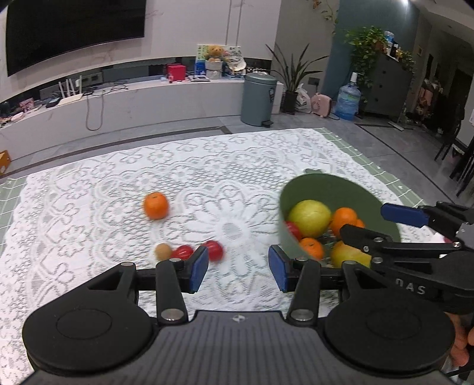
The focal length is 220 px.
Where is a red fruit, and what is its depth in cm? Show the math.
Position in the image: (214, 248)
Edge pixels: (209, 240), (219, 260)
Apparent span = √((219 - 209)² + (260 - 240)²) = 22 px
Real span ≈ 3.1 cm
Depth = focal length · real span / apparent span = 220 · 3.1 / 22 = 31.0 cm
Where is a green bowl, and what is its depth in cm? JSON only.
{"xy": [336, 191], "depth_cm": 35.3}
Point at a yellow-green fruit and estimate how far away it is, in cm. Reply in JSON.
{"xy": [311, 215], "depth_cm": 31.0}
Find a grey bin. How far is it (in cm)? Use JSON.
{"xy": [259, 86], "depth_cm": 148.6}
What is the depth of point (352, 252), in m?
0.266
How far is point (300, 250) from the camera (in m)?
0.235
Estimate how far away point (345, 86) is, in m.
2.082
